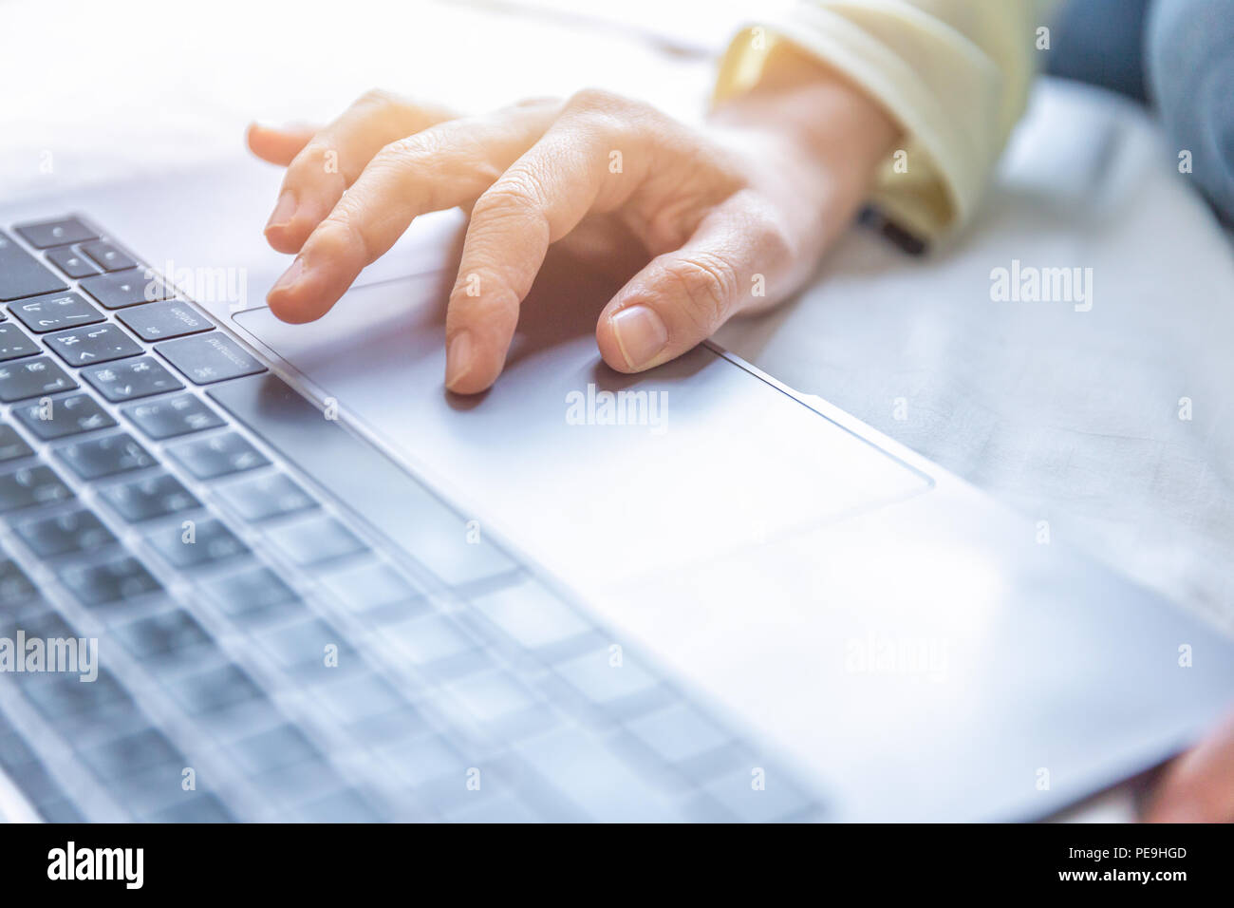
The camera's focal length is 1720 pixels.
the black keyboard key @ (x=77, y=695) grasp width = 0.7 in
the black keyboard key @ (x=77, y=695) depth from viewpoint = 11.5 in
